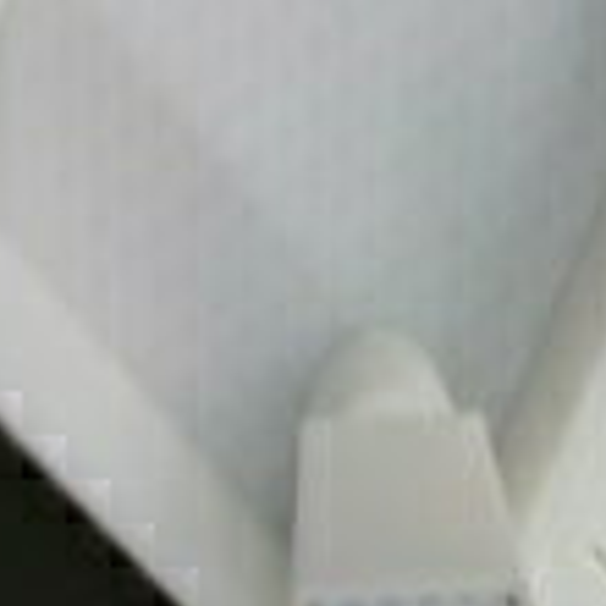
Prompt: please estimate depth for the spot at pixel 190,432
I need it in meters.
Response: roughly 0.181 m

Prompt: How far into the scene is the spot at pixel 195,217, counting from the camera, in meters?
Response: roughly 0.175 m

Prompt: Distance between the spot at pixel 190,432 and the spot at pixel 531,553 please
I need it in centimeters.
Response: roughly 7.1 cm

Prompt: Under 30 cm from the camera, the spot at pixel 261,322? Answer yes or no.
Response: yes

